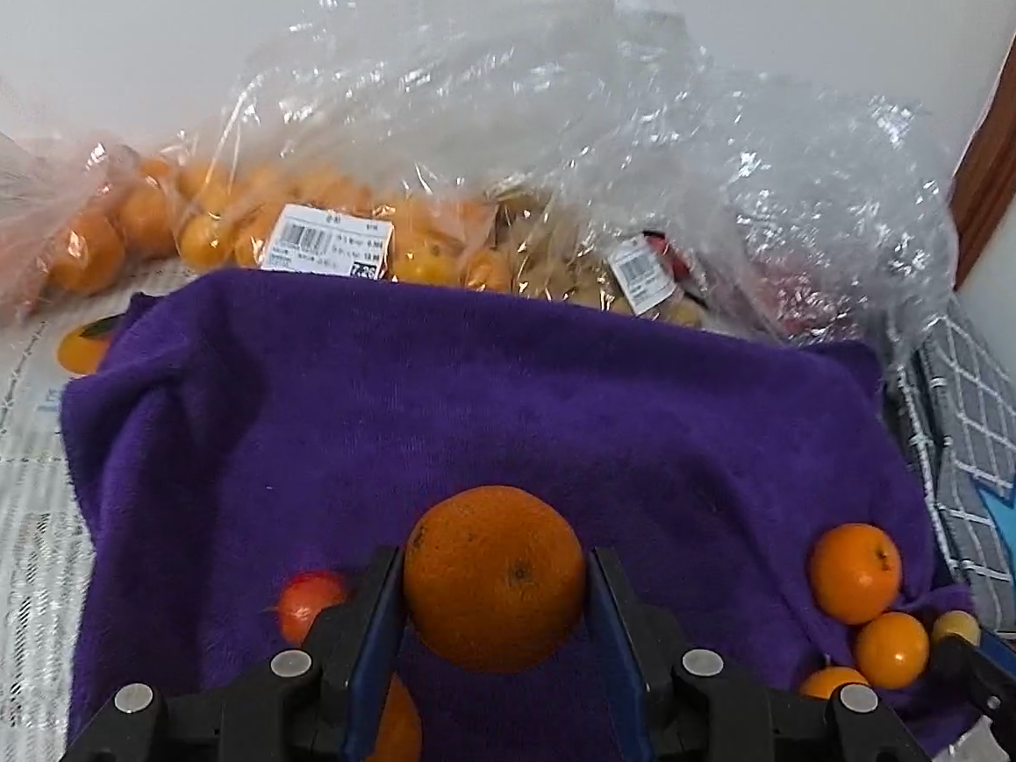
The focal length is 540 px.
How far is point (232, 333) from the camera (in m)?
0.18
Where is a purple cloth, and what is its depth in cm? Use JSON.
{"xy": [262, 426], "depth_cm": 18.4}
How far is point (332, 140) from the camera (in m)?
0.24
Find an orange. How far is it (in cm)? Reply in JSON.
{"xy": [496, 568], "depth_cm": 10.3}
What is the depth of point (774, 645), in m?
0.17
